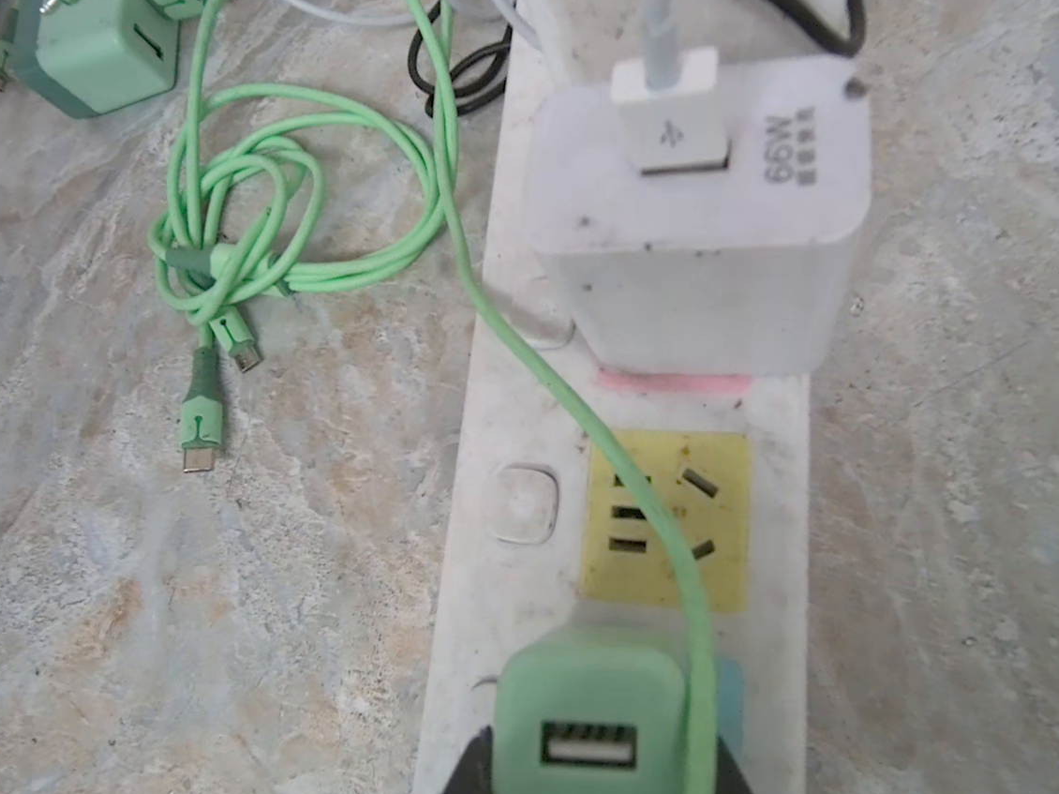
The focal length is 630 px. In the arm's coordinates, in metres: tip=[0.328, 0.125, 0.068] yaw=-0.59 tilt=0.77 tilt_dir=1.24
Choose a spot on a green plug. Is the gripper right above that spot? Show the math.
Green plug: at (589, 684)
Where the gripper would land: (591, 777)
Offset right in the picture ≈ 0.003 m
Offset up in the picture ≈ 0.013 m
Picture right, in the arm's axes = (cos(yaw), sin(yaw)) = (cos(-0.59), sin(-0.59)) = (0.831, -0.556)
Picture up, in the arm's axes = (-sin(yaw), cos(yaw)) = (0.556, 0.831)
Move = offset right × picture right + offset up × picture up = 0.003 × (0.831, -0.556) + 0.013 × (0.556, 0.831) = (0.010, 0.009) m
New position = tip + move = (0.328, 0.125) + (0.010, 0.009) = (0.338, 0.134) m
Distance to move = √(0.010² + 0.009²) = 0.013 m
Lined up (within 0.02 m)? 0.013 < 0.02, so yes
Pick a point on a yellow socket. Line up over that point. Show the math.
Yellow socket: at (715, 462)
Where the gripper would land: (591, 777)
Offset right in the picture ≈ 0.019 m
Offset up in the picture ≈ 0.049 m
Picture right, in the arm's axes = (cos(yaw), sin(yaw)) = (cos(-0.59), sin(-0.59)) = (0.831, -0.556)
Picture up, in the arm's axes = (-sin(yaw), cos(yaw)) = (0.556, 0.831)
Move = offset right × picture right + offset up × picture up = 0.019 × (0.831, -0.556) + 0.049 × (0.556, 0.831) = (0.043, 0.030) m
New position = tip + move = (0.328, 0.125) + (0.043, 0.030) = (0.371, 0.155) m
Distance to move = √(0.043² + 0.030²) = 0.052 m
Already lined up (within 0.02 m)? 0.052 ≥ 0.02, so no
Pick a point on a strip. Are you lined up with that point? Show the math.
Strip: at (778, 490)
Where the gripper would land: (591, 777)
Offset right in the picture ≈ 0.031 m
Offset up in the picture ≈ 0.044 m
Picture right, in the arm's axes = (cos(yaw), sin(yaw)) = (cos(-0.59), sin(-0.59)) = (0.831, -0.556)
Picture up, in the arm's axes = (-sin(yaw), cos(yaw)) = (0.556, 0.831)
Move = offset right × picture right + offset up × picture up = 0.031 × (0.831, -0.556) + 0.044 × (0.556, 0.831) = (0.050, 0.019) m
New position = tip + move = (0.328, 0.125) + (0.050, 0.019) = (0.378, 0.144) m
Distance to move = √(0.050² + 0.019²) = 0.053 m
Lined up (within 0.02 m)? 0.053 ≥ 0.02, so no
